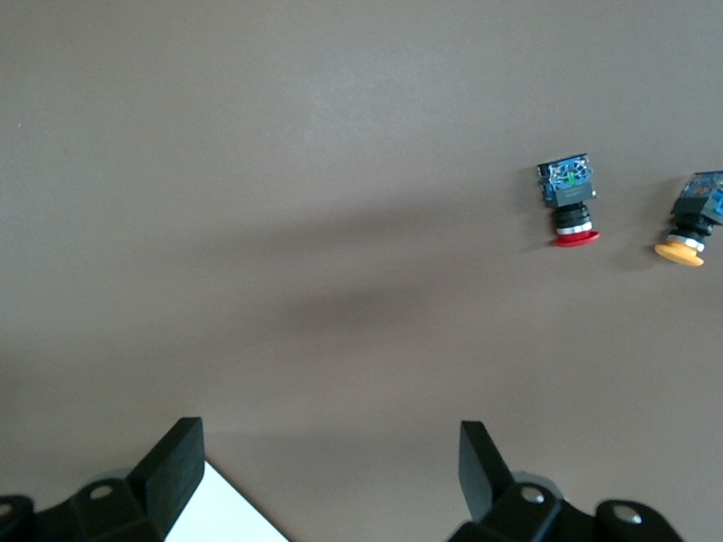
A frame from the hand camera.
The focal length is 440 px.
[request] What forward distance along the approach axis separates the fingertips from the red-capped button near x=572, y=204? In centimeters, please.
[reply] 23.1 centimeters.
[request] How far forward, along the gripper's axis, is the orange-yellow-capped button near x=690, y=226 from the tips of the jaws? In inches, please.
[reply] The orange-yellow-capped button near x=690, y=226: 9.0 inches.
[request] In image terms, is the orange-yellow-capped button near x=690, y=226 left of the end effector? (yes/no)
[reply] no
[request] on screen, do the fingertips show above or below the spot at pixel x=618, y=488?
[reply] In the frame, the fingertips are above the spot at pixel x=618, y=488.
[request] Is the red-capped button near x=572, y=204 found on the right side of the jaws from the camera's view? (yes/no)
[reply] yes
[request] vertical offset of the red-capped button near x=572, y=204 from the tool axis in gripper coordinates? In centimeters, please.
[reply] Move 9.3 centimeters up.
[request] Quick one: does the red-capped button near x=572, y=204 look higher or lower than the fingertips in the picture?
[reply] The red-capped button near x=572, y=204 is higher in the picture.
